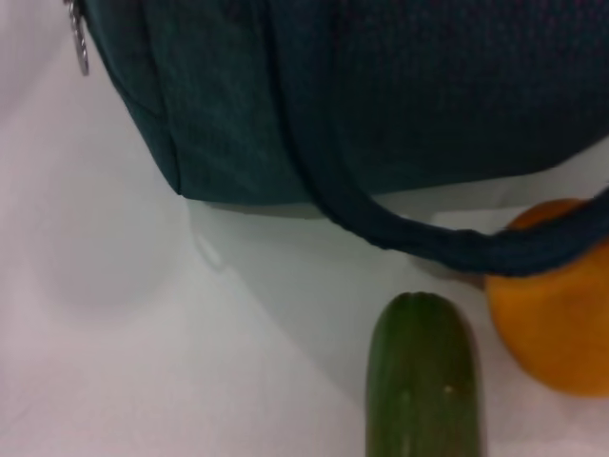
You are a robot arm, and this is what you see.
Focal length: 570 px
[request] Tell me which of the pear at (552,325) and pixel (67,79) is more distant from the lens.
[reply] I'd go with pixel (67,79).
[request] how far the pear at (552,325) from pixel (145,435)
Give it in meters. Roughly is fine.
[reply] Estimated: 0.17 metres.
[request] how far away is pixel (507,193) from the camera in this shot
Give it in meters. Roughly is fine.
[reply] Depth: 0.26 metres.
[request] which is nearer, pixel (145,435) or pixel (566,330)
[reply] Pixel (566,330) is nearer the lens.
